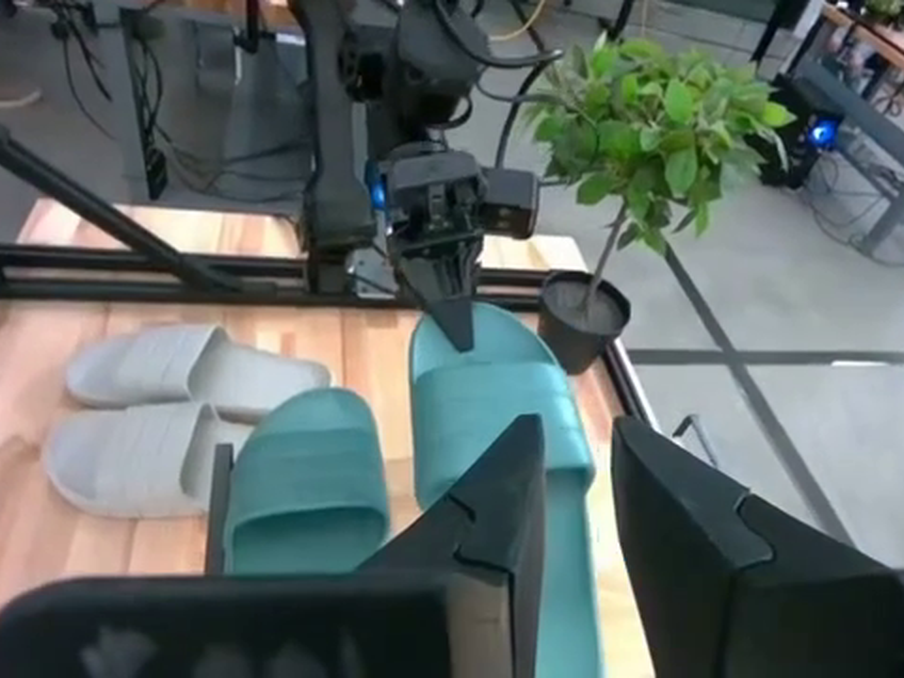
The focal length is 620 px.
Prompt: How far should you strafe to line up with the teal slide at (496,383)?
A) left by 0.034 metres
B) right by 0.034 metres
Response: A) left by 0.034 metres

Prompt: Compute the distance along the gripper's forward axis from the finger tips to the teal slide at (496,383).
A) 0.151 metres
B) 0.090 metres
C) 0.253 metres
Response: C) 0.253 metres

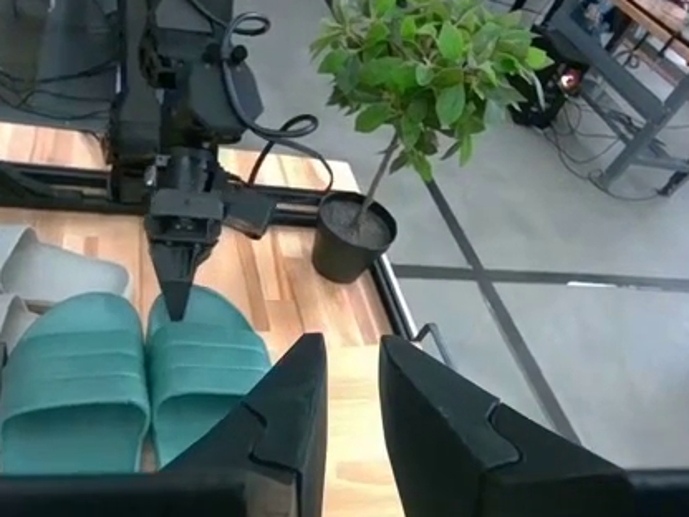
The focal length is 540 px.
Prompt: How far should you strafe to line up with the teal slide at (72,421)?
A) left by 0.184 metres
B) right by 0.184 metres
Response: A) left by 0.184 metres

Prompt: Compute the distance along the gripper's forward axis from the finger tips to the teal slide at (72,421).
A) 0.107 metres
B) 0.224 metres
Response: B) 0.224 metres

